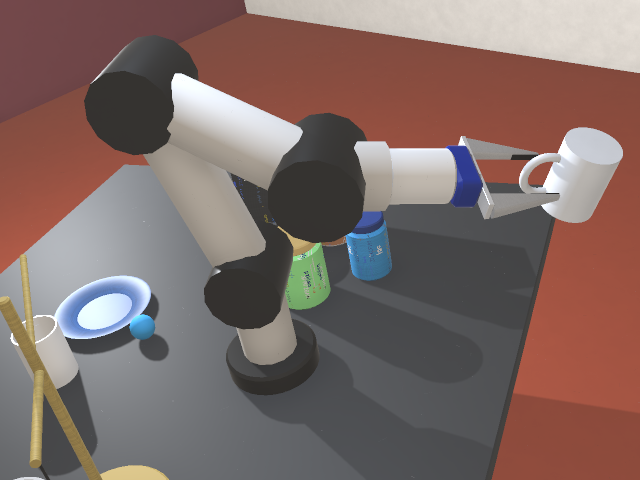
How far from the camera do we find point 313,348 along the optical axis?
3.466 feet

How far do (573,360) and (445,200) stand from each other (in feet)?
3.942

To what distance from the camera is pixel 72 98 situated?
4.073m

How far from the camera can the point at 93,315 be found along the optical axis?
4.139 ft

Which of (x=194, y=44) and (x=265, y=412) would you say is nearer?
(x=265, y=412)

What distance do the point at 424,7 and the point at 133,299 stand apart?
295.2 centimetres

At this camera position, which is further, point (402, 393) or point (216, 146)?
point (402, 393)

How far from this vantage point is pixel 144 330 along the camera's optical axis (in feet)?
3.831

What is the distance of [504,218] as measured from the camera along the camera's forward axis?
130.1cm

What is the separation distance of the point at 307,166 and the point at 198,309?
55.3cm

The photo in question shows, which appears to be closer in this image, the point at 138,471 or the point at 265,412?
the point at 138,471

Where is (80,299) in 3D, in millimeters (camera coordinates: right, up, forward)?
(-418, -104, 1296)

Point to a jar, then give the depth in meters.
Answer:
[369,247], 1.174 meters

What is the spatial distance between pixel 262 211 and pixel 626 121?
1971 millimetres

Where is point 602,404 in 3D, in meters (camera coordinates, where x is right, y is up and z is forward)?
(0.660, -0.384, 1.738)

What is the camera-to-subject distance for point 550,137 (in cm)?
282.3

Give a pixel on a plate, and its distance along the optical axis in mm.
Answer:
[102,307], 1277 mm

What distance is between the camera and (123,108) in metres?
0.818

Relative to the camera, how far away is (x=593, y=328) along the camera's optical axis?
194.8 cm
